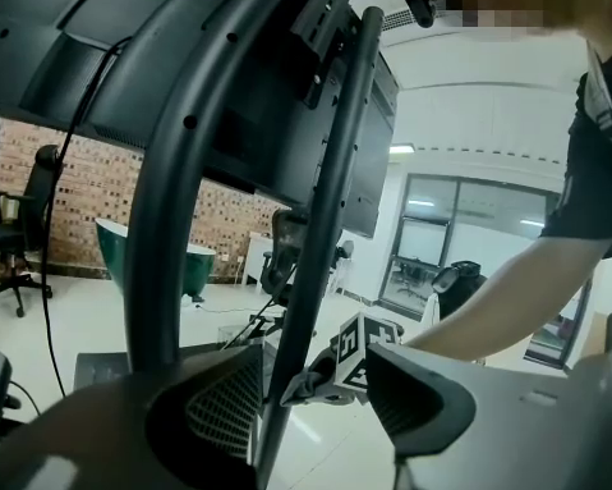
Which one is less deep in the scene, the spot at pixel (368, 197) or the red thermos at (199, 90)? not in frame
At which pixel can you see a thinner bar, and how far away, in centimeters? (318, 250), 27.6 cm
